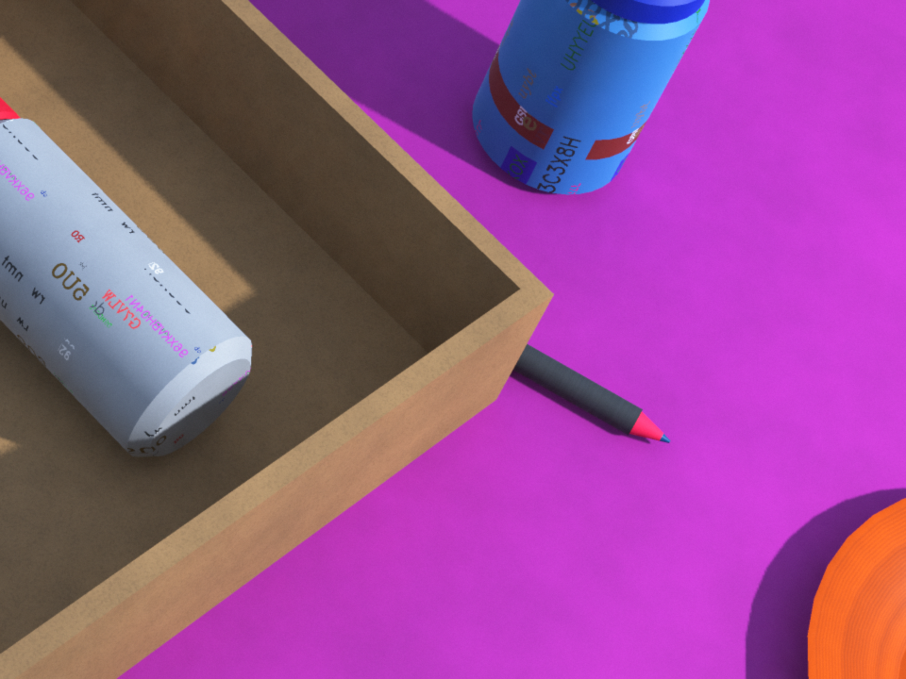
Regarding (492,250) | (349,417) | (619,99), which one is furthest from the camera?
(619,99)

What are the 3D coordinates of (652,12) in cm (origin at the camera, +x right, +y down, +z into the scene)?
(8.1, -13.3, 106.4)

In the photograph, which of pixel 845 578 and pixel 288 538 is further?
pixel 845 578

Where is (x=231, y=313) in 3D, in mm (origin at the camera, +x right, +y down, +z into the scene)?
(-90, -11, 1065)

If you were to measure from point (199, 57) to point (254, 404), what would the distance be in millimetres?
154

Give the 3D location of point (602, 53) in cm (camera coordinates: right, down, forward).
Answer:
(6.2, -11.8, 108.0)

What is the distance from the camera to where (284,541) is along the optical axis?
99.4 cm

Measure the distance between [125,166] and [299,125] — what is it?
7.9 cm

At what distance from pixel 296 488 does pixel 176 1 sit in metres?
0.243

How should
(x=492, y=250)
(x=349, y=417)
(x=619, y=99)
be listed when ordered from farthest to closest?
1. (x=619, y=99)
2. (x=492, y=250)
3. (x=349, y=417)

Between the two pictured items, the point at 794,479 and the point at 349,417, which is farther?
the point at 794,479

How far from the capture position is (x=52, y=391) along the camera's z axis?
101.8cm

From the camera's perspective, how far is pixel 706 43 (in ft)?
4.080

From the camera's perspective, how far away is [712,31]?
125.0 centimetres

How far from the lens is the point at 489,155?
3.780 feet

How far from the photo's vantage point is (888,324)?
3.848ft

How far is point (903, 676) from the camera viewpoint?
3.470ft

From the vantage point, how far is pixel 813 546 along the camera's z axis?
1.088 meters

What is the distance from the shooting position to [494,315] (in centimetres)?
101.0

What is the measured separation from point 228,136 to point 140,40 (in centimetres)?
5.8

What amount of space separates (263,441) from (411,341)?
0.282 feet

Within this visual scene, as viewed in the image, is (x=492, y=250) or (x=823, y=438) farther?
(x=823, y=438)

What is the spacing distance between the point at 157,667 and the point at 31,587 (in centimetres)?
5.5
